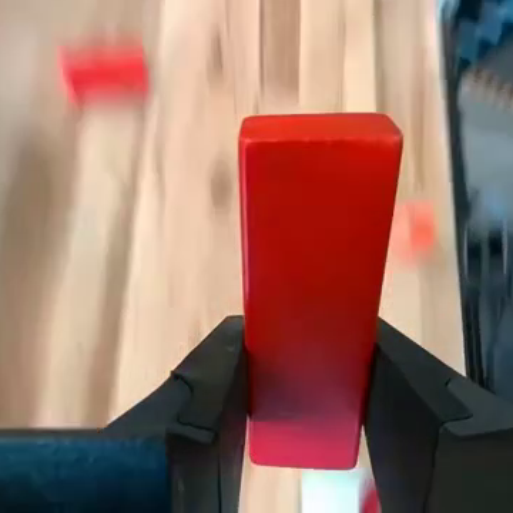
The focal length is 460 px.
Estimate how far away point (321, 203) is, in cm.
7.5
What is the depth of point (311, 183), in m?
0.073
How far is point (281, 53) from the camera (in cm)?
44.0
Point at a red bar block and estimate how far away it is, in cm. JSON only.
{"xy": [318, 158], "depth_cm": 7.1}
